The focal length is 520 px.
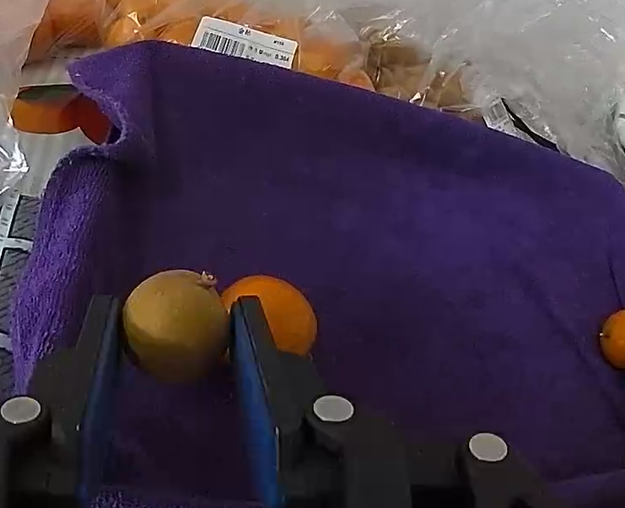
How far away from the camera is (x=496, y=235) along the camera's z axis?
0.916 feet

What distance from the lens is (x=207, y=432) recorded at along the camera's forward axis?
0.498 feet

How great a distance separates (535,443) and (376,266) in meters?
0.11

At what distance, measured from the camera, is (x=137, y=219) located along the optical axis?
185mm

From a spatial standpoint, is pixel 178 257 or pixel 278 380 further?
pixel 178 257

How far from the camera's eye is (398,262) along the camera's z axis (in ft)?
0.78

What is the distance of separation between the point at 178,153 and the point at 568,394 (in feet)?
0.71

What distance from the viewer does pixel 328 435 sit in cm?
7.7

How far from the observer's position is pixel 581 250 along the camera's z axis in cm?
30.7

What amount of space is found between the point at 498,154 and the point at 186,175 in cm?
18.7

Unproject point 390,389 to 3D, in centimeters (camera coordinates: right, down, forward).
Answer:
(3.1, 5.1, 19.1)

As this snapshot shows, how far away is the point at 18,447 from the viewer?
0.06 metres

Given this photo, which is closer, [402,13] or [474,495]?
[474,495]

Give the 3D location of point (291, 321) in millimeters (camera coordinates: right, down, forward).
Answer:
(-6, 21, 162)

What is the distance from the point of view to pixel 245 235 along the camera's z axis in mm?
212

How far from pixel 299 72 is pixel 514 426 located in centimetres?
20.9

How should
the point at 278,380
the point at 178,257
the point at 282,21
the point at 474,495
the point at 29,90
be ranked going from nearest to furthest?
the point at 474,495 → the point at 278,380 → the point at 178,257 → the point at 29,90 → the point at 282,21

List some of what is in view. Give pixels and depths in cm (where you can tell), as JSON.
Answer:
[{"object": "purple towel", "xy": [392, 218], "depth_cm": 25.5}, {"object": "yellow-green citrus fruit", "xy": [174, 323], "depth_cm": 10.5}, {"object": "small orange", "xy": [279, 311]}]
